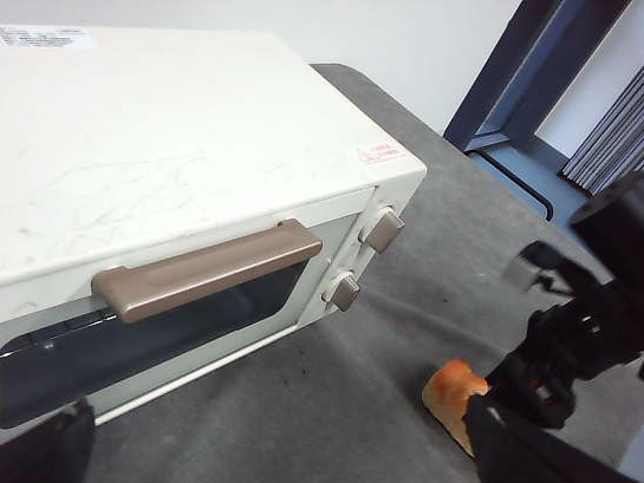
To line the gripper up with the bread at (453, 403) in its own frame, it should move 156 mm right and 204 mm down.
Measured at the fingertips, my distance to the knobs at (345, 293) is 353 mm.
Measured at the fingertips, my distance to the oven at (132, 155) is 217 mm.
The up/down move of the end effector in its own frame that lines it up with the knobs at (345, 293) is 102 mm down.
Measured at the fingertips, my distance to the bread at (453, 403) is 409 mm.
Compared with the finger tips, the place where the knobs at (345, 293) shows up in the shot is higher.
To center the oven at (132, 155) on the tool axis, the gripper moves 83 mm left and 34 mm up.
